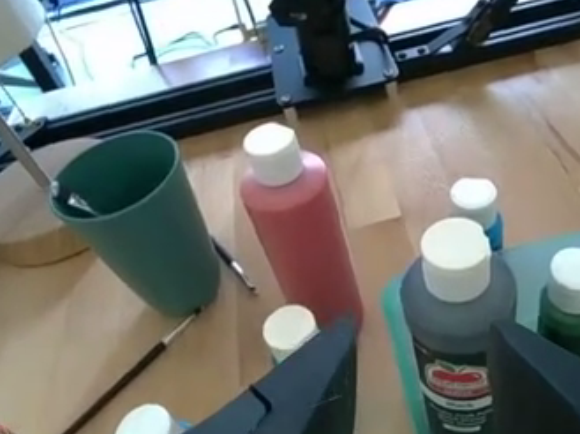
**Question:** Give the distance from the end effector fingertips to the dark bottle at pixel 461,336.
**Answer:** roughly 5.0 inches

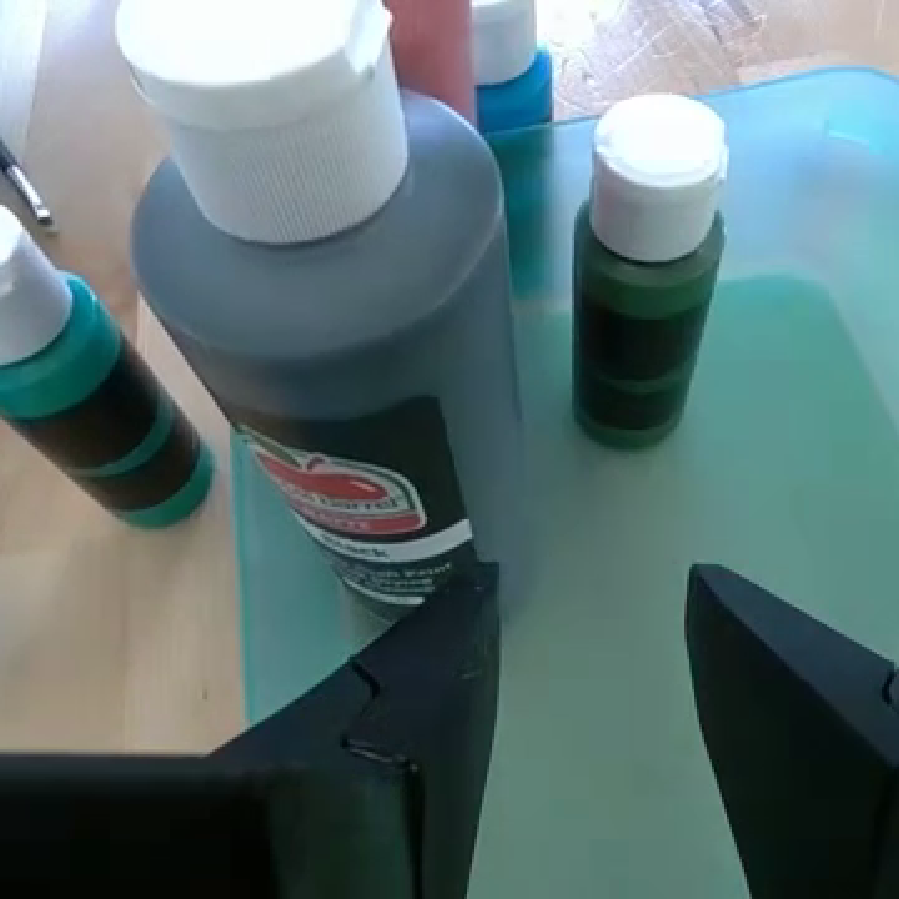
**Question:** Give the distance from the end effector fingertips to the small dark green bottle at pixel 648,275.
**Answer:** roughly 3.6 inches

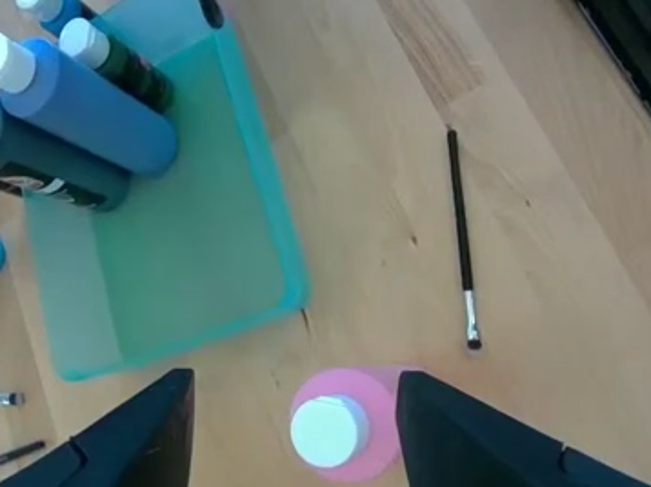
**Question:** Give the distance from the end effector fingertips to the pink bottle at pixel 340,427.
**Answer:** roughly 4.9 inches

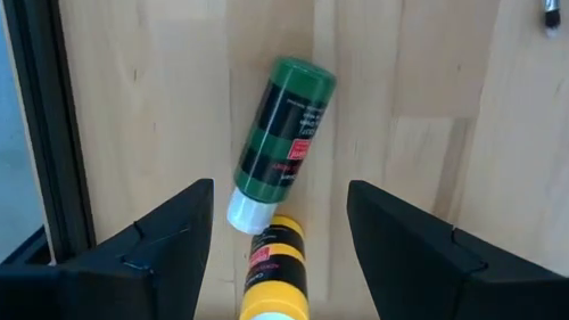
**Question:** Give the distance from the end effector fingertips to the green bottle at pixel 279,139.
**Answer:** roughly 3.2 inches

